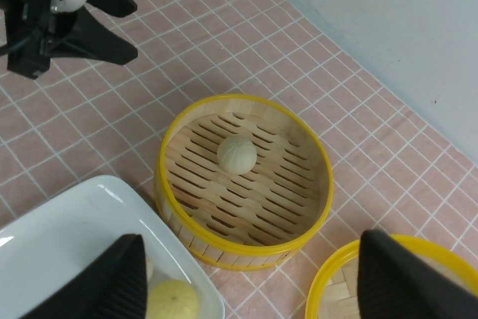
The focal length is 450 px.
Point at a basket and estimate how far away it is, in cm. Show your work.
Pixel: (243, 218)
Edges: (183, 111), (299, 248)
Span in the image = sqrt((299 - 183)^2 + (248 - 111)^2) = 180 px
Actual span ≈ 22.7 cm
Depth = focal length * actual span / span in the image = 450 * 22.7 / 180 = 56.8 cm
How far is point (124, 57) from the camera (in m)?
0.385
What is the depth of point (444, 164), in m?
0.720
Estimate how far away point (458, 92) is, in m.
0.691
